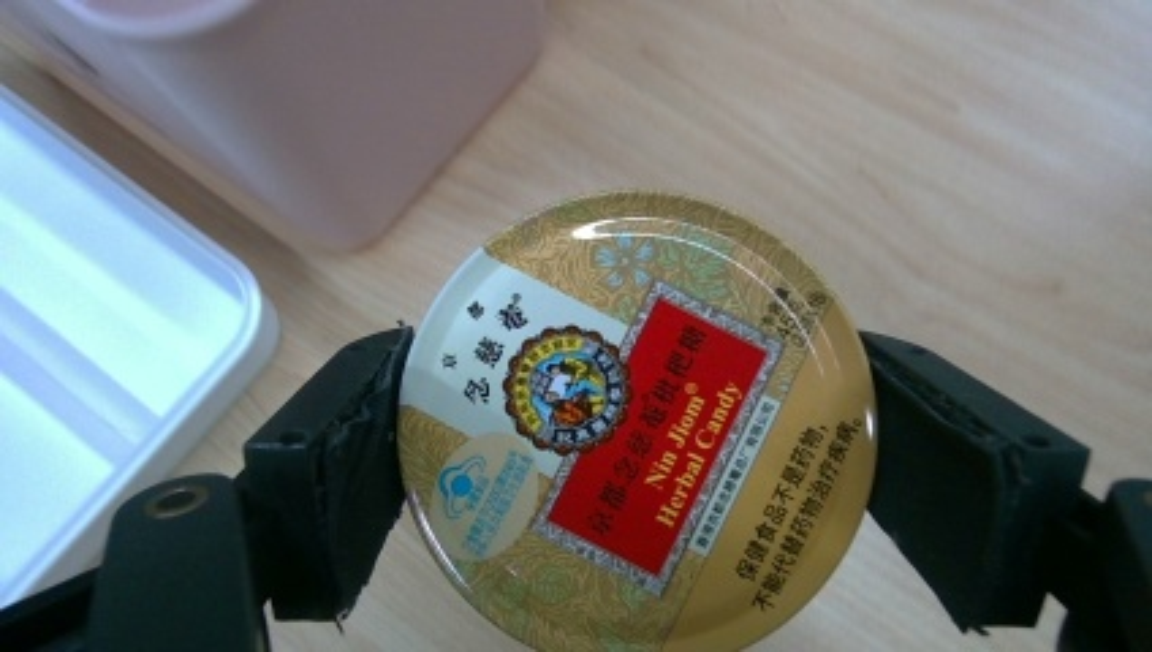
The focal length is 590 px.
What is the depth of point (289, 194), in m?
0.202
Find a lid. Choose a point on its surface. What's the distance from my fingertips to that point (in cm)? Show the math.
Where the fingertips would meet: pixel (621, 360), depth ≈ 11.2 cm
Lid: pixel (637, 433), depth ≈ 7.9 cm
Ahead = object depth - fingertip depth = 7.9 - 11.2 = -3.3 cm
Right of the fingertips ≈ -0.1 cm
Down from the fingertips ≈ 0.8 cm
Distance = √(ahead² + right² + down²) = √((-3.3)² + (-0.1)² + 0.8²) = 3.4 cm
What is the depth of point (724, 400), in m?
0.079
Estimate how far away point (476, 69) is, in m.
0.232
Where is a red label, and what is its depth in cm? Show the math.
Pixel: (634, 482)
Opposite edges: (603, 547), (713, 325)
Size in the image = √((713 - 603)² + (547 - 325)²) = 248 px
Actual size ≈ 3.3 cm
Distance from the camera = focal length · actual size / size in the image = 590 · 3.3 / 248 = 7.9 cm
